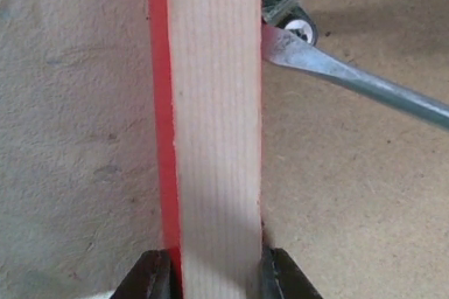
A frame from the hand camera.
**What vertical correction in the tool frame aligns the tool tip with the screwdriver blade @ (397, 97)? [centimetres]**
3.6cm up

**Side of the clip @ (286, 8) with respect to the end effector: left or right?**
right

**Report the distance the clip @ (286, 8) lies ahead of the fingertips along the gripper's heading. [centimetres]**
~1.2cm

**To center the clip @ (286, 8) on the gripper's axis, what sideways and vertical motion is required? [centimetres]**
1.2cm right, 5.3cm up

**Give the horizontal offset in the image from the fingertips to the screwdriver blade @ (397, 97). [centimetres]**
3.6cm right

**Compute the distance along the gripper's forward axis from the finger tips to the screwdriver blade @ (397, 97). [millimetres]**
~11mm

